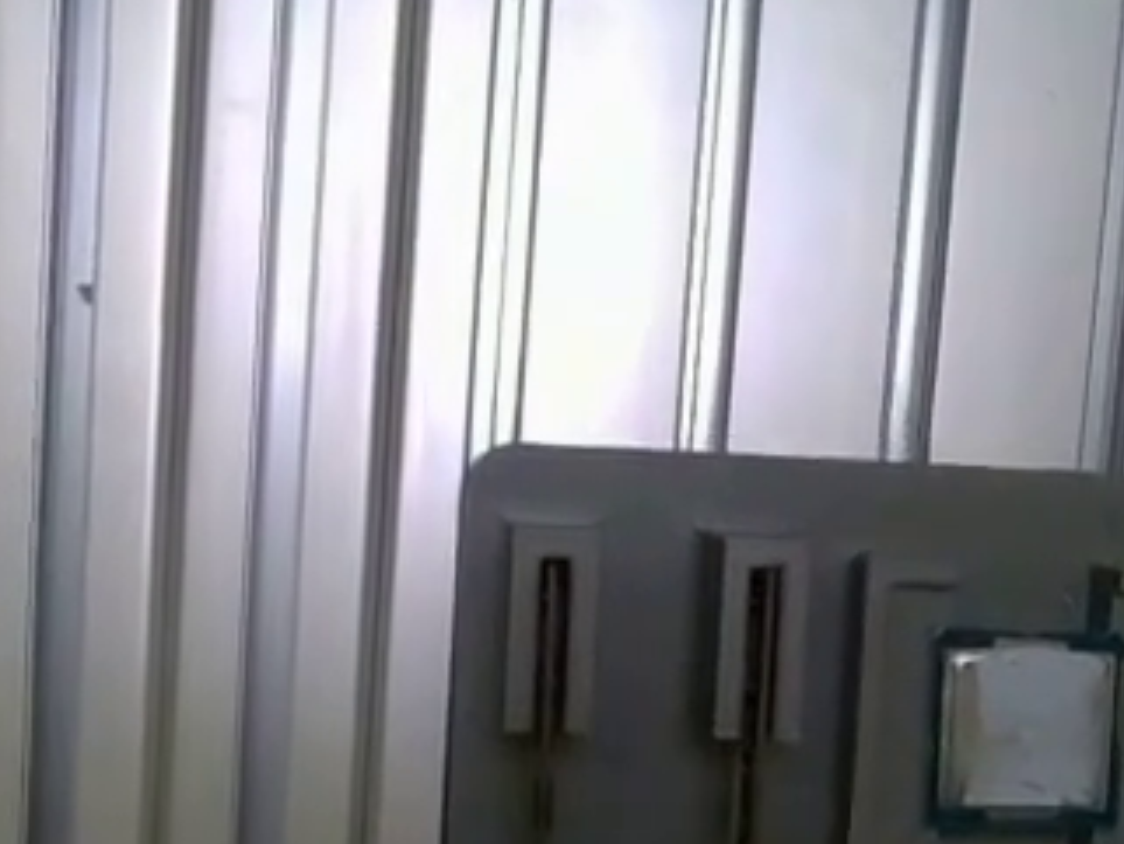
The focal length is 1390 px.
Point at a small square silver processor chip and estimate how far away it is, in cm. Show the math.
Location: (1024, 709)
Opposite edges: (1021, 820), (1030, 638)
Size in pixels = √((1030 - 1021)² + (820 - 638)²) = 182 px
True size ≈ 3.4 cm
Distance = focal length × true size / size in pixels = 1390 × 3.4 / 182 = 26.0 cm
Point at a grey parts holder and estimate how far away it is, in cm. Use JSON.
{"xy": [705, 779], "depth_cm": 25.8}
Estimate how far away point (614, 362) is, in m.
0.260
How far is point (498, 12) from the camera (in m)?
0.254
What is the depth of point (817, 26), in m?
0.257
